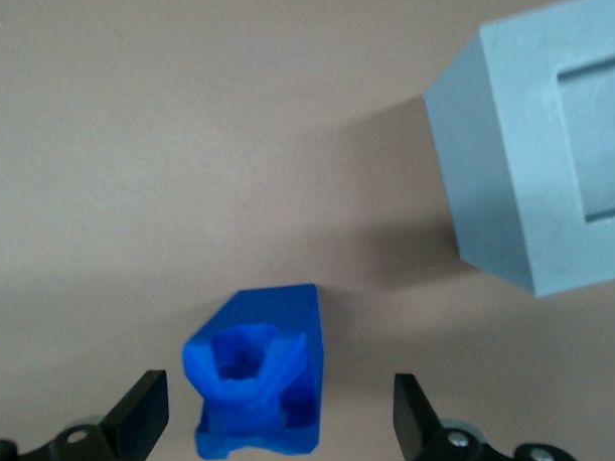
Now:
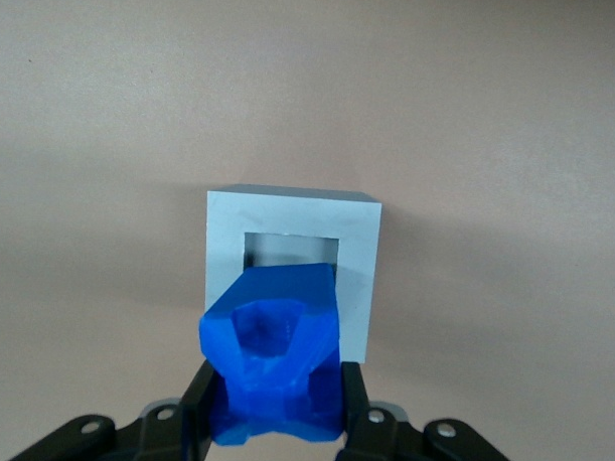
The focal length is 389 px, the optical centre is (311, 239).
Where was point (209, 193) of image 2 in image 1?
[486, 34]
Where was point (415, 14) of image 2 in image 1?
out of view
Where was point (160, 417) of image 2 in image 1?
on the gripper
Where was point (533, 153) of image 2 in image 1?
out of view
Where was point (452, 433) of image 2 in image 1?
on the gripper
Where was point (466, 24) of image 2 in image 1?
out of view
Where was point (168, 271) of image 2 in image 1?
[363, 247]
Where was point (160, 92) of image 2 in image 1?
[291, 14]
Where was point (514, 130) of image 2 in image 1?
out of view
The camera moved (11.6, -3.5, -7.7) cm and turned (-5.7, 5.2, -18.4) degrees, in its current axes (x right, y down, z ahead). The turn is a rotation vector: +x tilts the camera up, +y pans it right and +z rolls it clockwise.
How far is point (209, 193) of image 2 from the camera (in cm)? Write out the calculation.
In image 1: (486, 34)
Lens distortion: small
Without the rotation = (486, 34) rotated by (5.7, -5.2, 18.4) degrees = (514, 55)
Disparity in x = 514 − 209 = 305 px
Pixels from centre = 514 − 311 = 203 px
Depth = (focal length × move right − pixels from centre × move ahead) / disparity = (389 × 11.6 − 203 × (-7.7)) / 305 = (4512.4 − (-1563.1)) / 305 = 6075.5 / 305 = 19.9 cm
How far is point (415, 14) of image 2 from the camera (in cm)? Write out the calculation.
In image 1: out of view, so can't triangulate
Depth ≈ 25.5 cm
